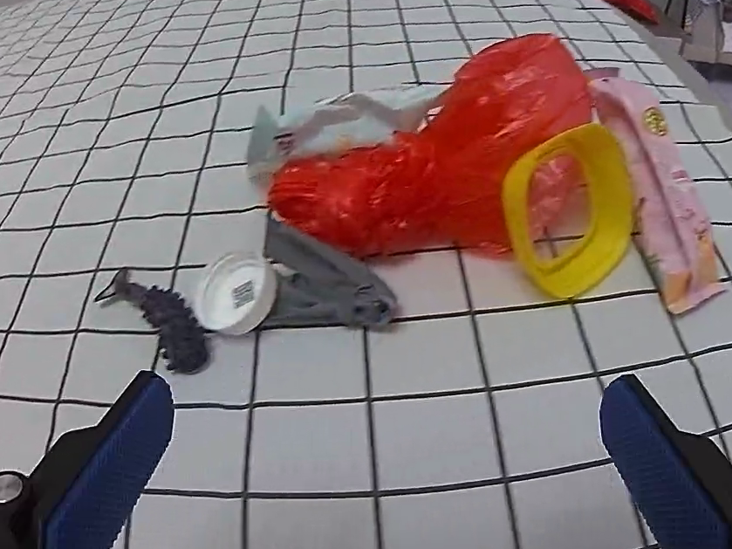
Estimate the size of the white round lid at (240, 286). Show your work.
True size ≈ 3.9 cm
Endpoints: (211, 332), (259, 257)
Apparent size = √((259 - 211)² + (332 - 257)²) = 89 px
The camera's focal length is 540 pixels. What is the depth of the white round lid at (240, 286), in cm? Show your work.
Distance = focal length · true size / apparent size = 540 · 3.9 / 89 = 23.7 cm
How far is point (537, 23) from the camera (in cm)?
44.8
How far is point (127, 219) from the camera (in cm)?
28.0
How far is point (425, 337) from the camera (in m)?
0.222
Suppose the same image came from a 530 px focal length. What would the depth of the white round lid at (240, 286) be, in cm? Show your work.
Distance = focal length · true size / apparent size = 530 · 3.9 / 89 = 23.2 cm
